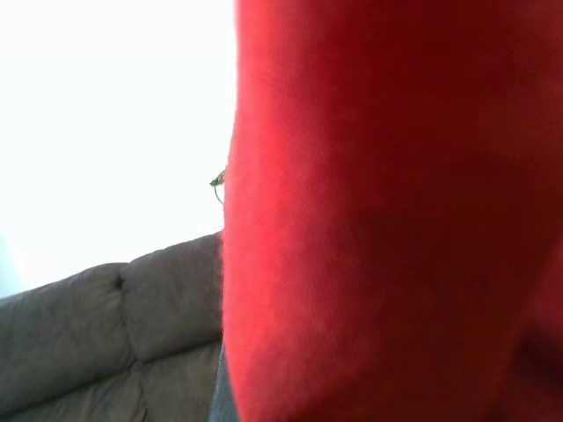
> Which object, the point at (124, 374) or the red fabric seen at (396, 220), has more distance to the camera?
point at (124, 374)
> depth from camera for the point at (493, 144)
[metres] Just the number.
0.060
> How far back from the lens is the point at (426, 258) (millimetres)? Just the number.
61
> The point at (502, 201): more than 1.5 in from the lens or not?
Yep.
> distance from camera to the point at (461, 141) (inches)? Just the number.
2.4
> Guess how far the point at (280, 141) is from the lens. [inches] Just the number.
2.5
